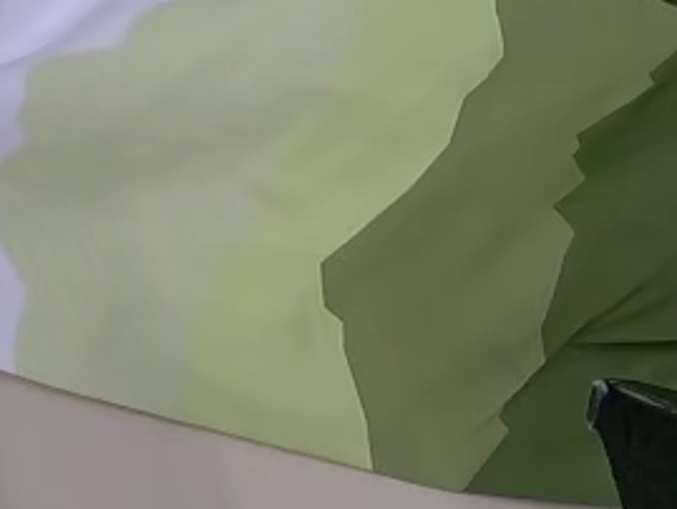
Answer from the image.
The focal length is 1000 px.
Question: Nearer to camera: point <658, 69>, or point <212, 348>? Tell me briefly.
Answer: Point <212, 348>, by the look of it.

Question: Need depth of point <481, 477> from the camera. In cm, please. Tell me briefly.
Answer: Close to 22.4 centimeters.

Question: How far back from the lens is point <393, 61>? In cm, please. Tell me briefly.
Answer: Roughly 25.1 centimeters.

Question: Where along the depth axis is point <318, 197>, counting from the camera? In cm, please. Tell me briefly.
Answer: 24.0 centimeters, roughly.

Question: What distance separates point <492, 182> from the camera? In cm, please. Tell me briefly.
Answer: Roughly 24.7 centimeters from the viewpoint.

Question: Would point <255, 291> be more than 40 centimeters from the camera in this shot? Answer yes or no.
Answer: no

